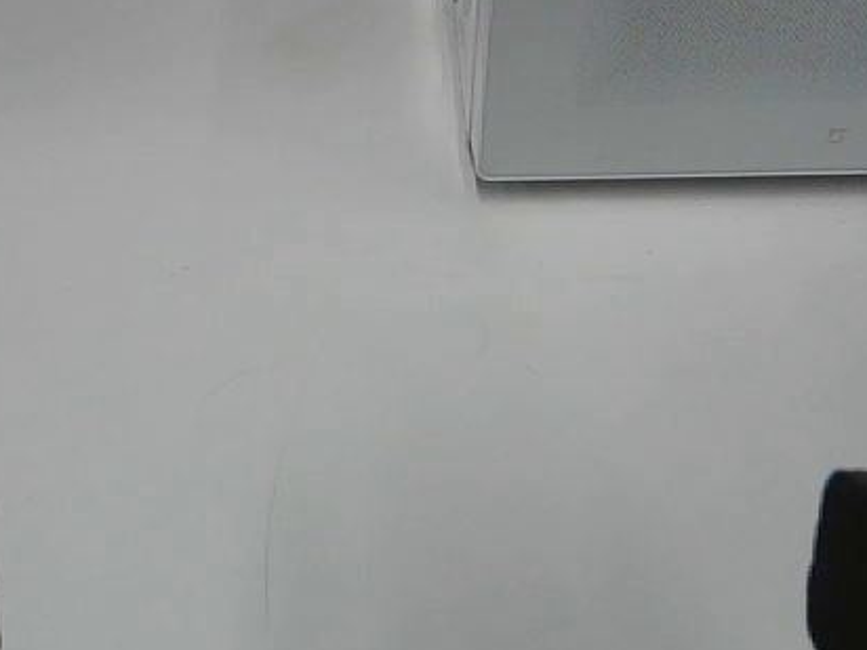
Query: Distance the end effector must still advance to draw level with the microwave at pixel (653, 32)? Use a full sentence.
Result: Counting only the direction the gripper points, the microwave at pixel (653, 32) is ahead of the jaw tips by 15.1 inches.
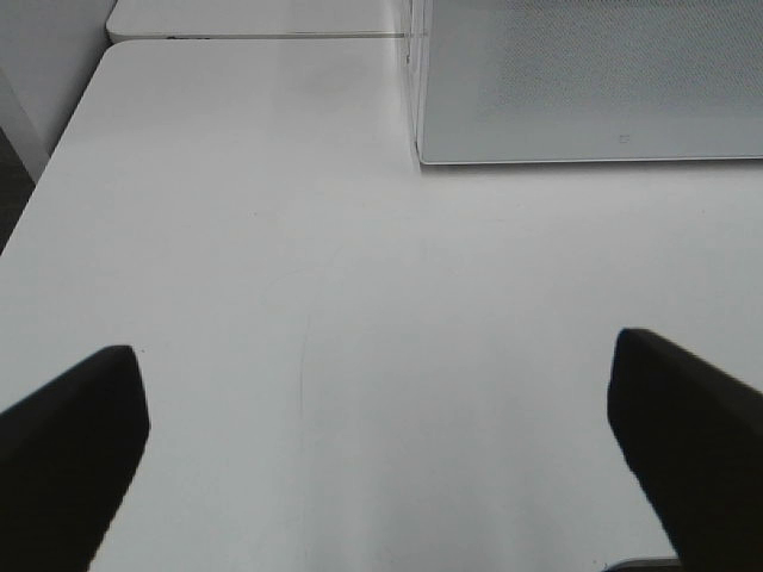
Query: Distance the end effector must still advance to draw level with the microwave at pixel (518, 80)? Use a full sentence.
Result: Counting only the direction the gripper points, the microwave at pixel (518, 80) is ahead of the jaw tips by 15.1 inches.
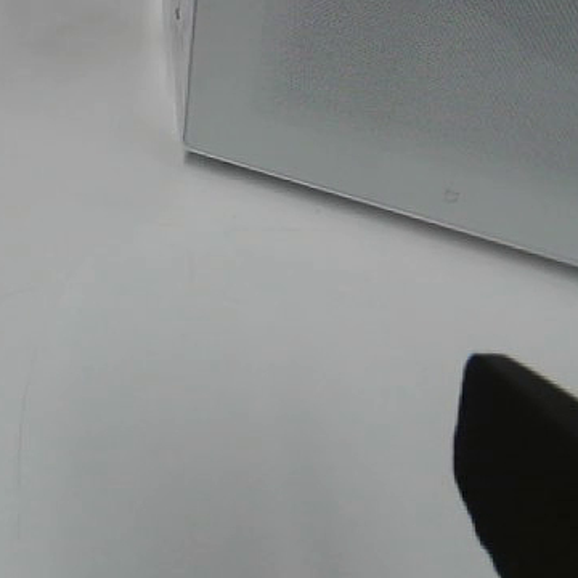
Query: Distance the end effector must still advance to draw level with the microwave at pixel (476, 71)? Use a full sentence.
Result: Counting only the direction the gripper points, the microwave at pixel (476, 71) is ahead of the jaw tips by 12.1 inches.
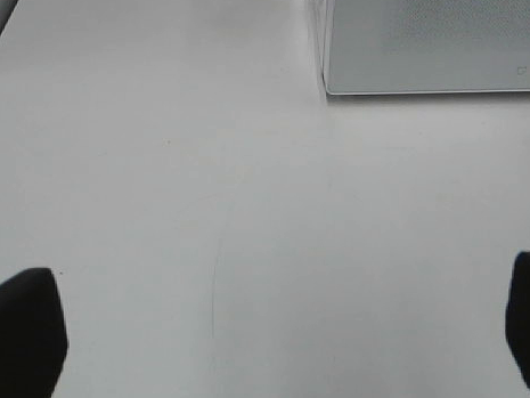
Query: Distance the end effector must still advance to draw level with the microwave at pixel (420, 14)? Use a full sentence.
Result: Counting only the direction the gripper points, the microwave at pixel (420, 14) is ahead of the jaw tips by 15.1 inches.
